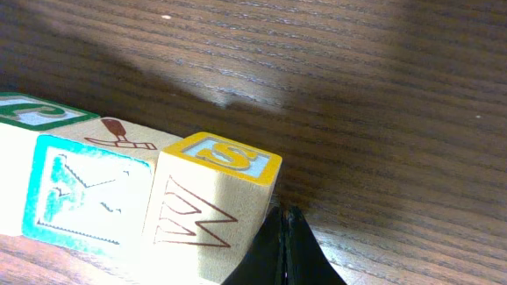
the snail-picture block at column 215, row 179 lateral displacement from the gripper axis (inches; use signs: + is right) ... -0.6
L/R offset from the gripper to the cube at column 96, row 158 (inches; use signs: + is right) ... -1.9
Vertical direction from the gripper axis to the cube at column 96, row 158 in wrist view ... up
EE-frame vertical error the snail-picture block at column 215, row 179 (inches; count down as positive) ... -1.1
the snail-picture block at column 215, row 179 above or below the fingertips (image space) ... above
